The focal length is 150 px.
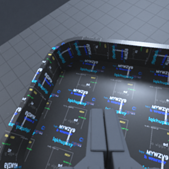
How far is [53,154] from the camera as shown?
0.217 meters

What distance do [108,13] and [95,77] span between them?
186 millimetres

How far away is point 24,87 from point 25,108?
9.3 centimetres

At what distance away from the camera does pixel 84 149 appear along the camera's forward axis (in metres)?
0.212

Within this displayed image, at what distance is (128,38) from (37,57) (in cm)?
20.2

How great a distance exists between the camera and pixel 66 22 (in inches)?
14.35

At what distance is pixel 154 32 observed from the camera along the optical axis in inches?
11.66

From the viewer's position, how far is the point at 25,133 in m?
0.221

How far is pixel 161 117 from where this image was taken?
0.212 m

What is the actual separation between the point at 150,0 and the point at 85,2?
165 mm

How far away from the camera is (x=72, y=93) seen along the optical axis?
26.1 cm

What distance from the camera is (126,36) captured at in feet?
1.002

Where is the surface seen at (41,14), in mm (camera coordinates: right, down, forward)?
(-505, -833, 1743)

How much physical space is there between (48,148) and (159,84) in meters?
0.205

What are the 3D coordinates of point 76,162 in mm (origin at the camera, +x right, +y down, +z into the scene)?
(-11, 110, 206)

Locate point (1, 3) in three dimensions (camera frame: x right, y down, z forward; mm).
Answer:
(-1115, -1094, 2025)

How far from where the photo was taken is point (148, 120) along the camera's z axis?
0.214 m
